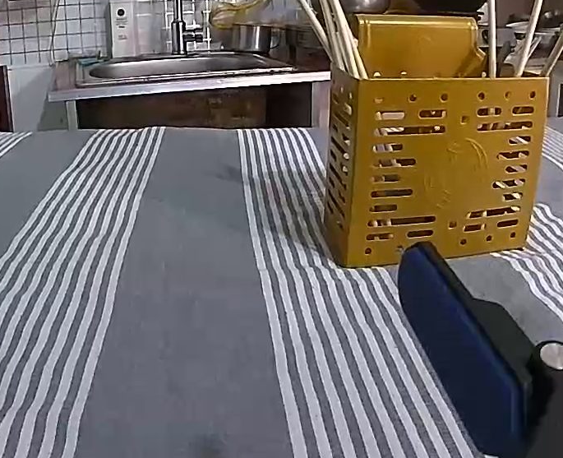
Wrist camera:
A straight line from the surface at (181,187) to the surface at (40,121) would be one thousand two hundred seventy millimetres long.
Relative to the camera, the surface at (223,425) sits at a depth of two hundred fourteen millimetres.
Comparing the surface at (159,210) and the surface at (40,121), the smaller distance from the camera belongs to the surface at (159,210).
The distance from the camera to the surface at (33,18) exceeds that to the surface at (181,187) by eight hundred eighty-five millimetres.
